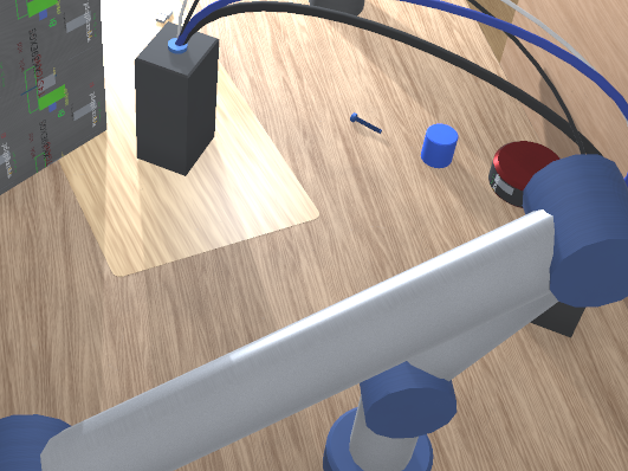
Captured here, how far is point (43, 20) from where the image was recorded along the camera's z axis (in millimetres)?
1056

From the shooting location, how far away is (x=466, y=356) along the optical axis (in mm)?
807

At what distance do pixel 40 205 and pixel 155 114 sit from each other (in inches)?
6.22

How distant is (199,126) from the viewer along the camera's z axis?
118.2 centimetres

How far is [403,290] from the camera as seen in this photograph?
2.377ft

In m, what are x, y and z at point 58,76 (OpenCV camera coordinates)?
(-0.268, -0.167, 1.119)

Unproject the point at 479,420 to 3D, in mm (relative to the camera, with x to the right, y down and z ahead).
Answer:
(160, 178, 1024)

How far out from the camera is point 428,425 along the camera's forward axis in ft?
2.799

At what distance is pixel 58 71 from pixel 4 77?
0.073 metres

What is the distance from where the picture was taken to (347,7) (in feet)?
4.652

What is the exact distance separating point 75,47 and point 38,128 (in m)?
0.096

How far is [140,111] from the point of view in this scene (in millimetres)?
1156

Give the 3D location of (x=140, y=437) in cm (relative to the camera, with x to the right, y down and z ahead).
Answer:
(-11.5, 13.4, 70.5)

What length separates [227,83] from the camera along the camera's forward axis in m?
1.317

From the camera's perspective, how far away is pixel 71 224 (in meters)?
1.137
